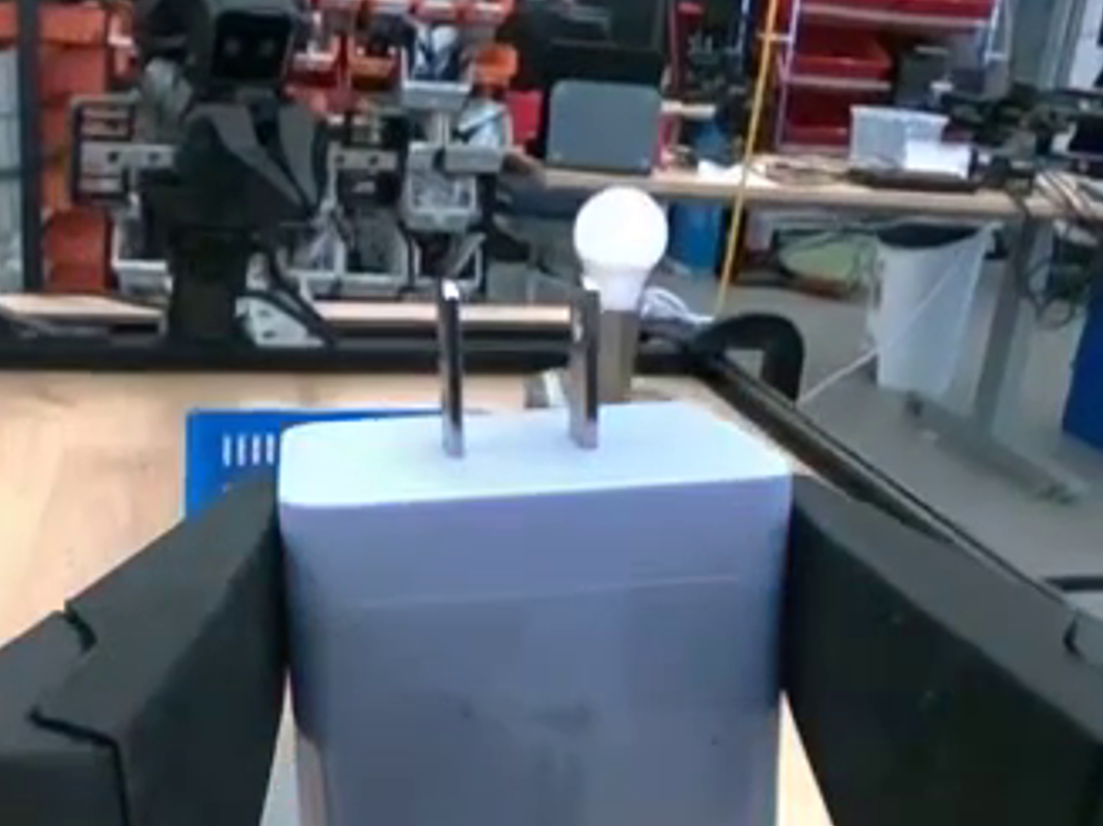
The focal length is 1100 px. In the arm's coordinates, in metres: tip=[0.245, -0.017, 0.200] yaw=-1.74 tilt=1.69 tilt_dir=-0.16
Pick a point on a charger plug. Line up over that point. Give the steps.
Charger plug: pixel (538, 632)
Where the gripper would land: (525, 517)
Gap right in the image ≈ 0.000 m
Gap up in the image ≈ -0.017 m
Image right, in the arm's axes = (cos(yaw), sin(yaw)) = (cos(-1.74), sin(-1.74)) = (-0.168, -0.986)
Image up, in the arm's axes = (-sin(yaw), cos(yaw)) = (0.986, -0.168)
Move = gap right × image right + gap up × image up = 0.000 × (-0.168, -0.986) + (-0.017) × (0.986, -0.168) = (-0.017, 0.003) m
Target = tip + move = (0.245, -0.017) + (-0.017, 0.003) = (0.228, -0.014) m
Distance to move = √((-0.017)² + 0.003²) = 0.017 m
Lined up before the move (within 0.02 m)? 0.017 < 0.02, so yes
